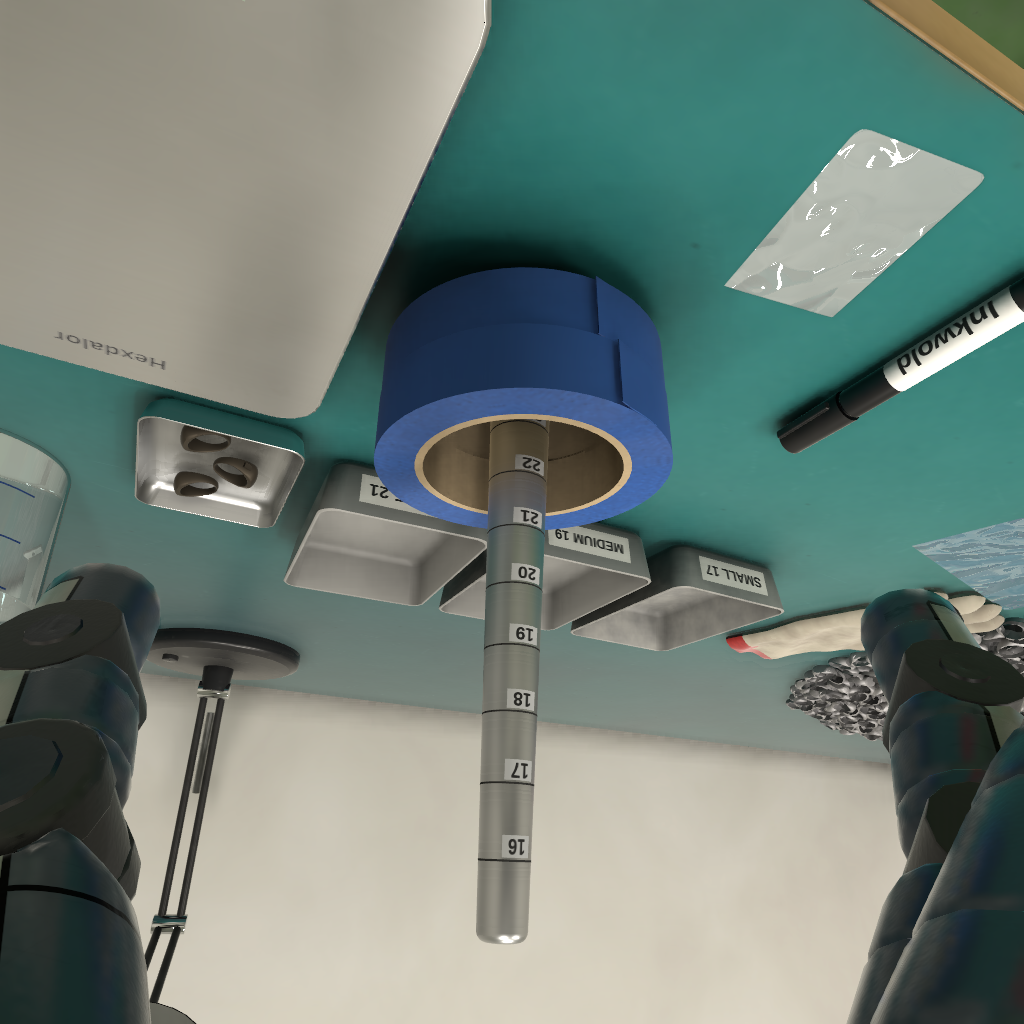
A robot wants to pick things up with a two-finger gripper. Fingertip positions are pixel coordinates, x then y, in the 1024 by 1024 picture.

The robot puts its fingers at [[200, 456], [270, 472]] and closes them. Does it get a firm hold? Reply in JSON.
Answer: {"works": true}

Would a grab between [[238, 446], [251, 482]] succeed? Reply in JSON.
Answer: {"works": true}

